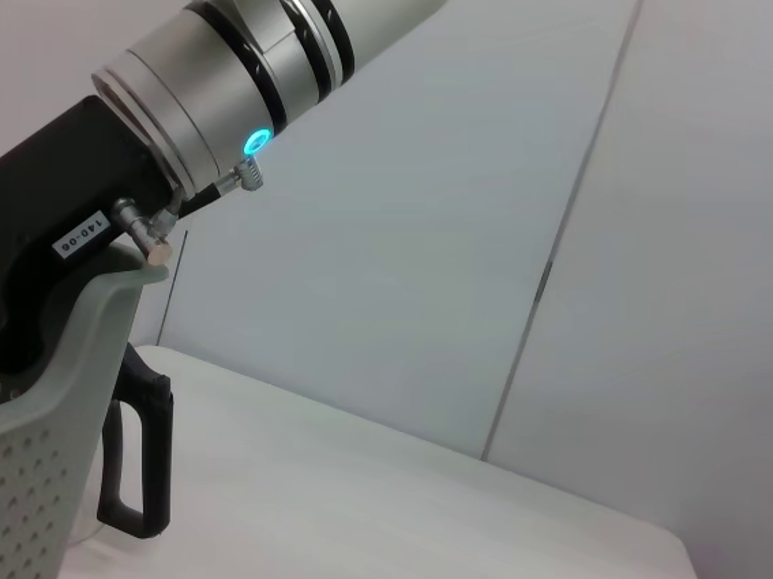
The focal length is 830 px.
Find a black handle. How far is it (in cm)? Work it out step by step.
Location: (141, 388)
Endpoints: (132, 535), (143, 362)
Apparent size = sqrt((143 - 132)^2 + (535 - 362)^2) = 173 px
True size ≈ 10.0 cm
Depth = focal length * true size / apparent size = 830 * 10.0 / 173 = 48.0 cm
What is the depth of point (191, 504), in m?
0.579
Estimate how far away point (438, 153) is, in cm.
86.9
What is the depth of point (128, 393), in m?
0.454
